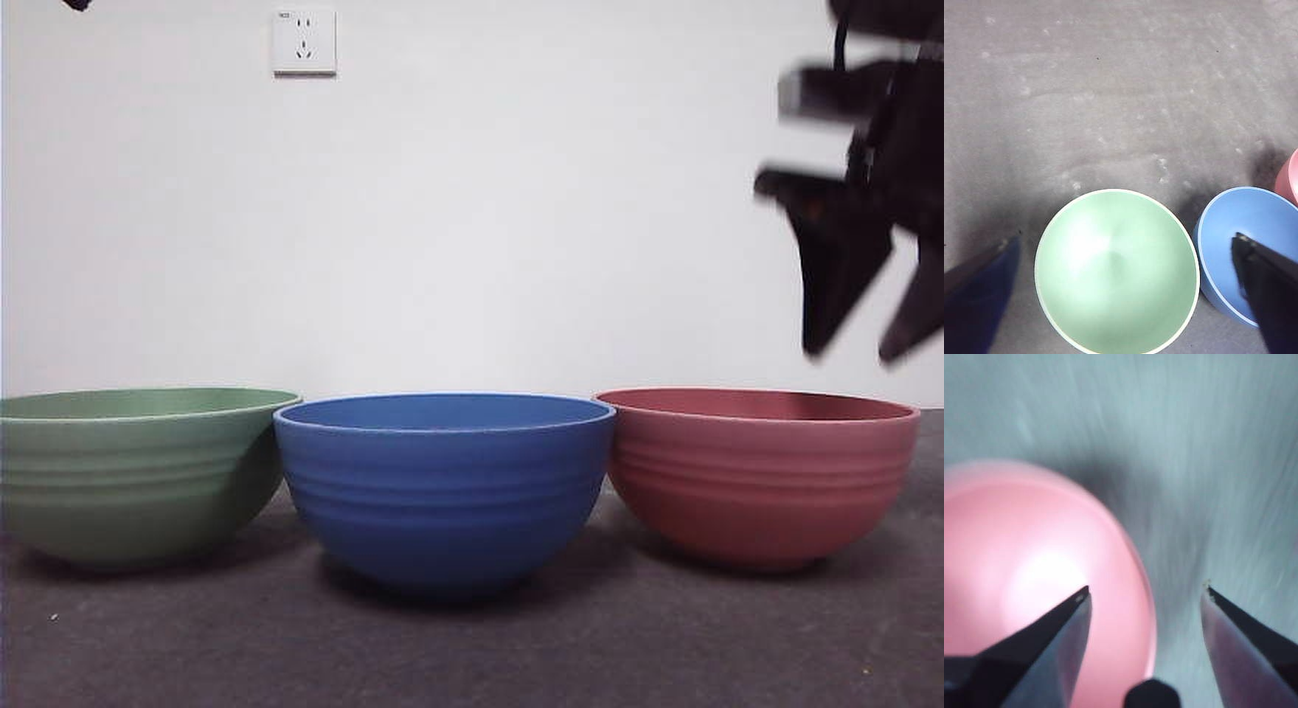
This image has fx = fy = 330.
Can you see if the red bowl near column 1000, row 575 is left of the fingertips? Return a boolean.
true
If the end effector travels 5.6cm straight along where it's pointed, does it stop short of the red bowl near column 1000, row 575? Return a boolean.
true
